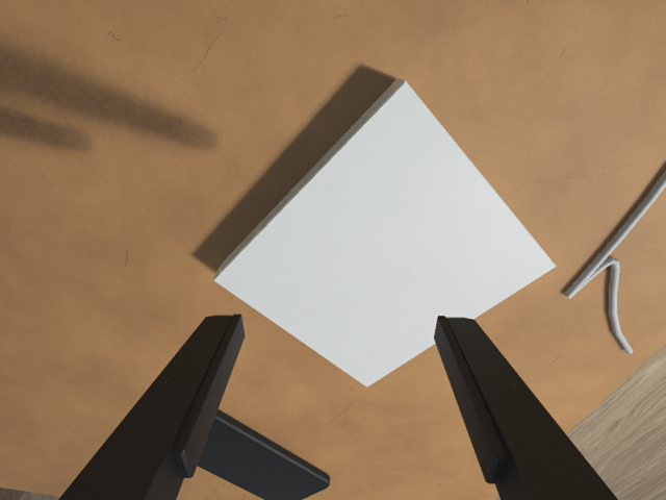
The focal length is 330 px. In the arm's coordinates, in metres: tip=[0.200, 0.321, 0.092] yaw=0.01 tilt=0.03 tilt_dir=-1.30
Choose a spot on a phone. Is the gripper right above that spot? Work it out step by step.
Phone: at (258, 463)
Where the gripper would land: (338, 210)
Gap right in the image ~ -0.072 m
Gap up in the image ~ -0.250 m
Image right, in the arm's axes = (cos(yaw), sin(yaw)) = (cos(0.01), sin(0.01)) = (1.000, 0.010)
Image up, in the arm's axes = (-sin(yaw), cos(yaw)) = (-0.010, 1.000)
Move = gap right * image right + gap up * image up = -0.072 * (1.000, 0.010) + (-0.250) * (-0.010, 1.000) = (-0.069, -0.251) m
Target = tip + move = (0.200, 0.321) + (-0.069, -0.251) = (0.131, 0.070) m
Distance to move = sqrt((-0.069)**2 + (-0.251)**2) = 0.260 m
Lined up (within 0.02 m)? 0.260 >= 0.02, so no
